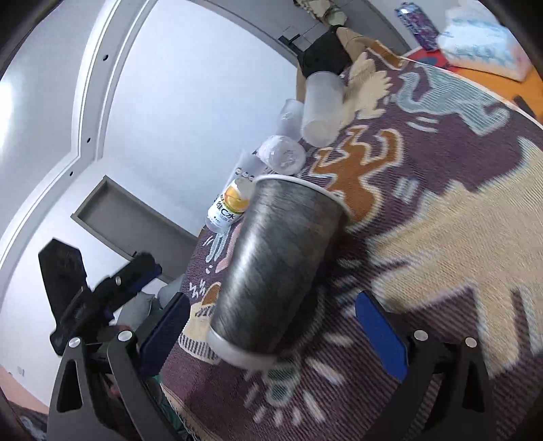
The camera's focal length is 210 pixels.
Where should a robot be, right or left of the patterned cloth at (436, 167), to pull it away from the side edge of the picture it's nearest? Left.
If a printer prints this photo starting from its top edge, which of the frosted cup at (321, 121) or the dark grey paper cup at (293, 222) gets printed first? The frosted cup.
